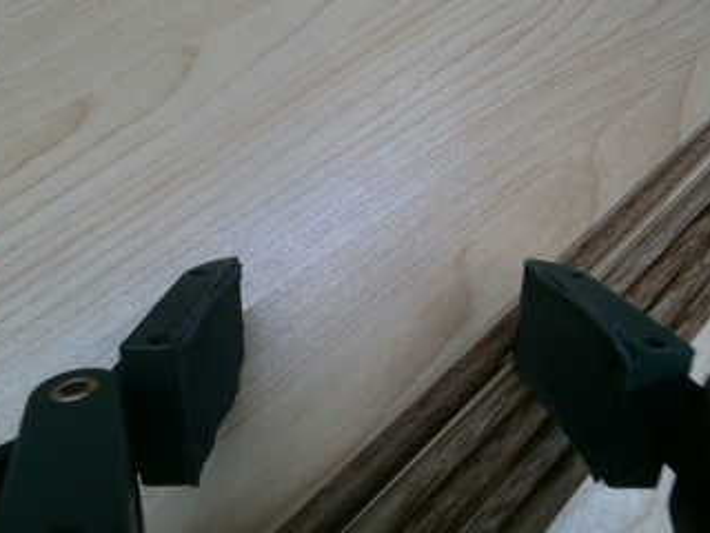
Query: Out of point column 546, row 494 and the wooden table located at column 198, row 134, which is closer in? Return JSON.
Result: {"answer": "point column 546, row 494"}
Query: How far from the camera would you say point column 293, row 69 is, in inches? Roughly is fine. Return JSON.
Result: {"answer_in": 5}
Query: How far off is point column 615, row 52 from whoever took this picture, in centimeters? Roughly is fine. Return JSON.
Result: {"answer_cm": 16}
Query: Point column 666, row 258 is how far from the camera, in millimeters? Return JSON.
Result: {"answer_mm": 122}
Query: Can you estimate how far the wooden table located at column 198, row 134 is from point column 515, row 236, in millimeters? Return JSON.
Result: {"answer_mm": 87}
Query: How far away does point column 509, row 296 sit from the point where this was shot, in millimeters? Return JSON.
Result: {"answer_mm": 117}
